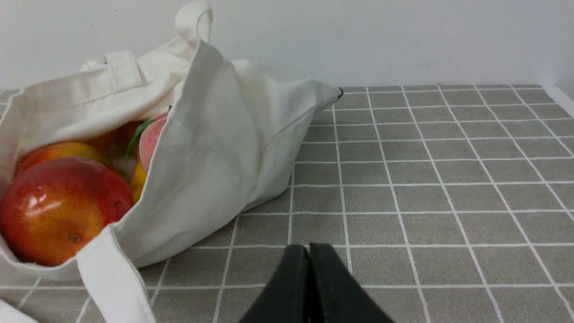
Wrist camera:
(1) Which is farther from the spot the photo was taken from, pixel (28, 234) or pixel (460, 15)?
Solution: Pixel (460, 15) is deeper.
